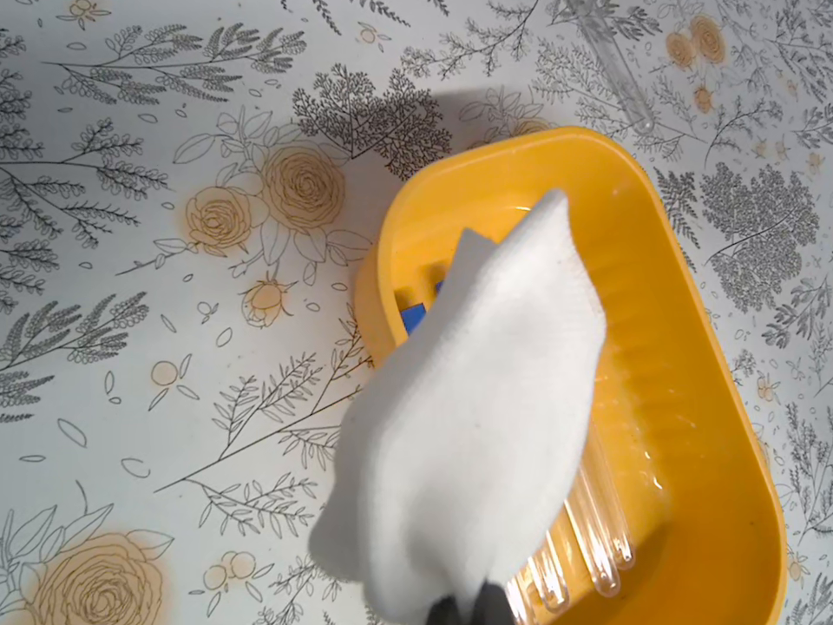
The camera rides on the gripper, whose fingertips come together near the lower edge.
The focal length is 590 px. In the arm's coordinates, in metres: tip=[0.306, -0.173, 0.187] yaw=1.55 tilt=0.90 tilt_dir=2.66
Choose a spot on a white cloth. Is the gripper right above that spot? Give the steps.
White cloth: at (437, 540)
Going straight down, the gripper lands at: (257, 534)
Offset right in the image: about -0.008 m, ignoring height (the point only appears right of the landing spot because of the viewpoint)
Offset up in the image: about 0.011 m
Image right, in the arm's axes = (cos(yaw), sin(yaw)) = (cos(1.55), sin(1.55)) = (0.021, 1.000)
Image up, in the arm's axes = (-sin(yaw), cos(yaw)) = (-1.000, 0.021)
Move = offset right * image right + offset up * image up = -0.008 * (0.021, 1.000) + 0.011 * (-1.000, 0.021) = (-0.011, -0.008) m
Goal = tip + move = (0.306, -0.173) + (-0.011, -0.008) = (0.295, -0.181) m
Length of the move = sqrt((-0.011)^2 + (-0.008)^2) = 0.014 m
Lined up (within 0.02 m)? 0.014 < 0.02, so yes
